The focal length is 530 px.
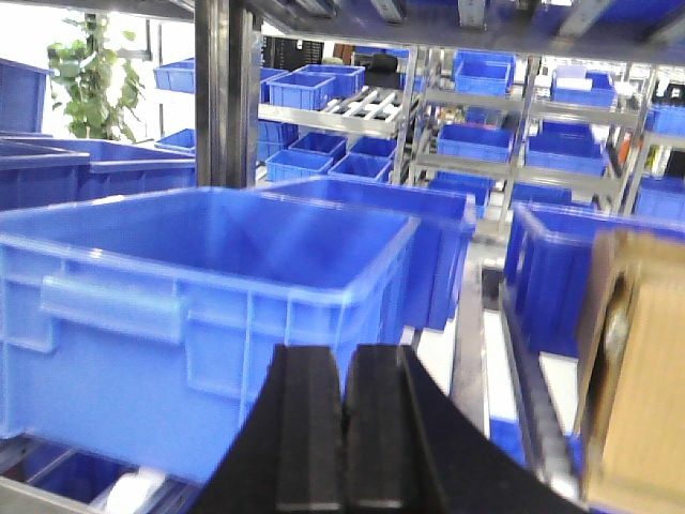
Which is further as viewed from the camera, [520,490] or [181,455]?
[181,455]

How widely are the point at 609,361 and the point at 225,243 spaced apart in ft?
1.772

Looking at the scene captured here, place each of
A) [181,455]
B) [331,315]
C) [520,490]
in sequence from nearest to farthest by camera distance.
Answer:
[520,490]
[331,315]
[181,455]

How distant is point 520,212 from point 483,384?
1.588 feet

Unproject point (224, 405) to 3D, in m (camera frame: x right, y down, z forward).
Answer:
(-0.080, 0.114, 0.362)

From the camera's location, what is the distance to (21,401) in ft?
1.319

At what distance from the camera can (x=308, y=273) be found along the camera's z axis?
2.502 feet

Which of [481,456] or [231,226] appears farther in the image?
[231,226]

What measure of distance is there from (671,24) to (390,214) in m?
0.524

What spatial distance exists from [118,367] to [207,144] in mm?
721

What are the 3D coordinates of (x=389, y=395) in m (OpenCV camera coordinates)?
(0.009, 0.029, 0.099)

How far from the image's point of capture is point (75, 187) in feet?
2.662

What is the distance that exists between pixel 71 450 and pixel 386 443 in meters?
0.416

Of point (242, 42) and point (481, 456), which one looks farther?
point (242, 42)

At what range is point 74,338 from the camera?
1.242ft

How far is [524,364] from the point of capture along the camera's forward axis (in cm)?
72.1

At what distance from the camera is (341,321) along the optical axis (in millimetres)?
336

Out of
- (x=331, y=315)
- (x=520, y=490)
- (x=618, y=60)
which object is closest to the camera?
(x=520, y=490)

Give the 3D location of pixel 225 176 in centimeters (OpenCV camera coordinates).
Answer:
(-23.7, -12.9, 108.0)

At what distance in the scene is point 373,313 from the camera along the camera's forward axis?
453 millimetres

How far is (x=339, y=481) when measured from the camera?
0.251 feet

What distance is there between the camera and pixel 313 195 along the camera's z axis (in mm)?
1121

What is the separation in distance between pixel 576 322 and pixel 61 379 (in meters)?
0.615
